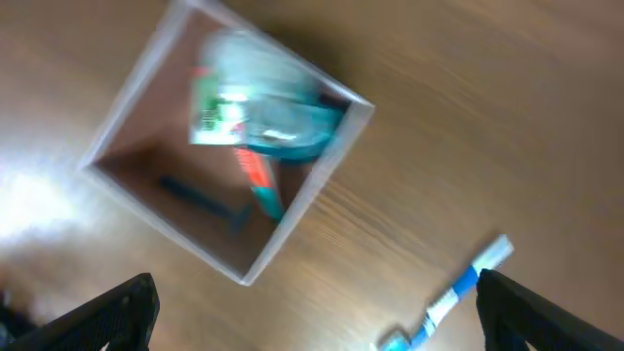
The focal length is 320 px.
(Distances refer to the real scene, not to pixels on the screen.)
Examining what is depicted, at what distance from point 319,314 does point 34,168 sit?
1.341ft

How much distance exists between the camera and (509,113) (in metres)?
0.340

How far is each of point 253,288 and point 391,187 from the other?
7.78 inches

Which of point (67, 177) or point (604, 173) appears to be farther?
point (67, 177)

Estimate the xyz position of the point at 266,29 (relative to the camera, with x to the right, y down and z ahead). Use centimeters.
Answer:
(-5.0, -17.2, 37.4)

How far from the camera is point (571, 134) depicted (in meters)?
0.332

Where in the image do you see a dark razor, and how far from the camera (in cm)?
(211, 201), 37.6 cm

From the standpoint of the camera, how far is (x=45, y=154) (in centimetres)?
40.6

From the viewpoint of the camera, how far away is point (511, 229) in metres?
0.338

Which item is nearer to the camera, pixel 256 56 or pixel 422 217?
pixel 256 56

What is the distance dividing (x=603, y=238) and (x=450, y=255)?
0.505 ft

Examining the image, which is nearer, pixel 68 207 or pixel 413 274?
pixel 413 274

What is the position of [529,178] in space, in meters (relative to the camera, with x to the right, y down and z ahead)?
(0.237, 0.005, 0.337)

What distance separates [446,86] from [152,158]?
35.3cm

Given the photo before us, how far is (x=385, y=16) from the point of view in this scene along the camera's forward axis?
1.173 feet

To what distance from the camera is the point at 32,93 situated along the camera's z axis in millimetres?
410

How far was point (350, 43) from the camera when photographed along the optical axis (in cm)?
36.2

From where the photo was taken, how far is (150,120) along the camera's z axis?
350mm

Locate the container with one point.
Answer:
[312,195]

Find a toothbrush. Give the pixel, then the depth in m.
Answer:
(453, 294), 0.344 m
